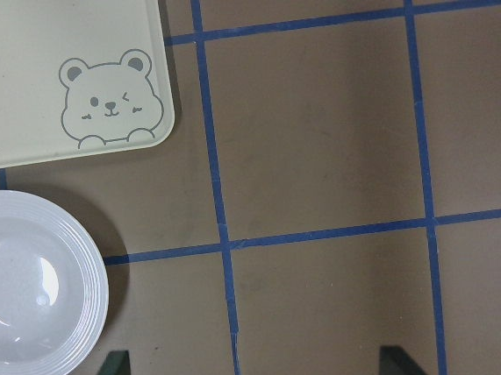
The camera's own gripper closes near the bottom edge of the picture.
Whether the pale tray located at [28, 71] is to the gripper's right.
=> No.
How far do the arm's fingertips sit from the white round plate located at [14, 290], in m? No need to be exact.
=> Around 0.40 m, I'd say.
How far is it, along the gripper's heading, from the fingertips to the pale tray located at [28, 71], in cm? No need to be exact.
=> Around 32 cm to go.
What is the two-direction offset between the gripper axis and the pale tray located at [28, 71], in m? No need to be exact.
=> To line the gripper up with the pale tray located at [28, 71] in its own frame, it should move 0.23 m to the left and 0.18 m up.
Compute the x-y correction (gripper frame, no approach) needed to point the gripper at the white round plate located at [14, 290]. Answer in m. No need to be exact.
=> It's 0.25 m to the left and 0.07 m down in the gripper's frame.
